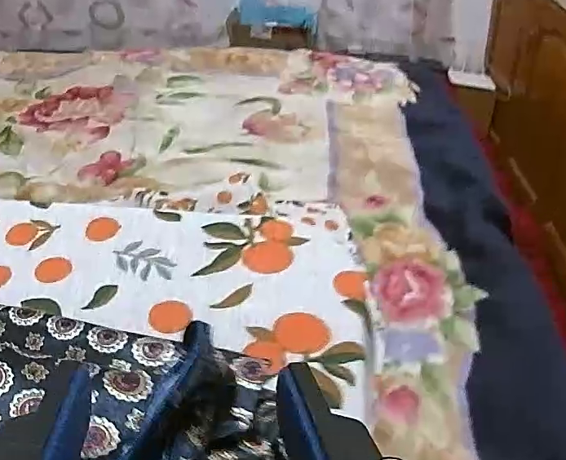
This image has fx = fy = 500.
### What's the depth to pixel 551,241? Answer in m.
1.303

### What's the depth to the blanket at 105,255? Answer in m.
0.256

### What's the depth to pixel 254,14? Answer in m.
1.681

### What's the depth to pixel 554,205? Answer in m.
1.310

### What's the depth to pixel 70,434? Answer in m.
0.088

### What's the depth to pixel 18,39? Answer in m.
1.670

